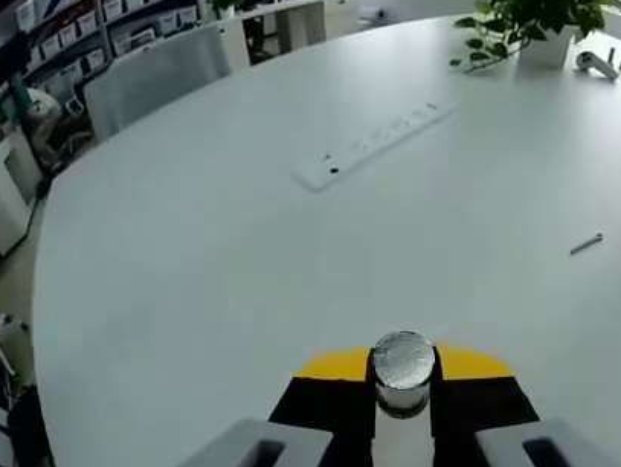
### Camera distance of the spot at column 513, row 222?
27.5cm.

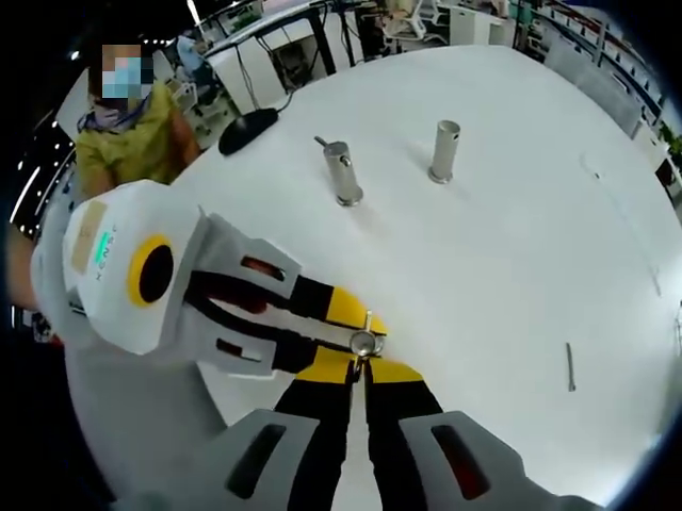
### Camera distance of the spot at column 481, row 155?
20.9cm.

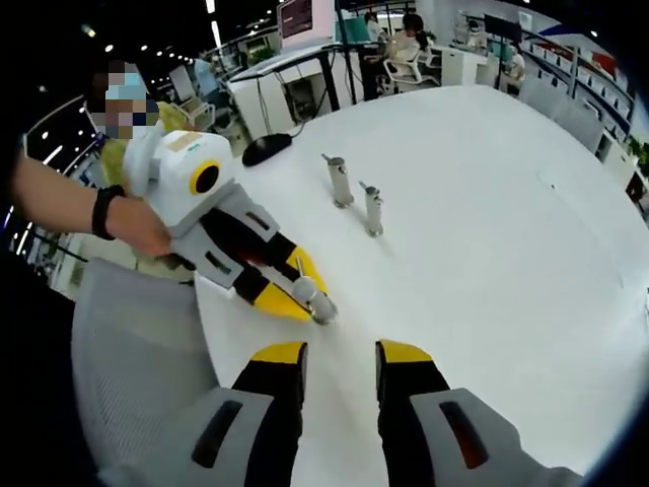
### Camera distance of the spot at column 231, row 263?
15.5cm.

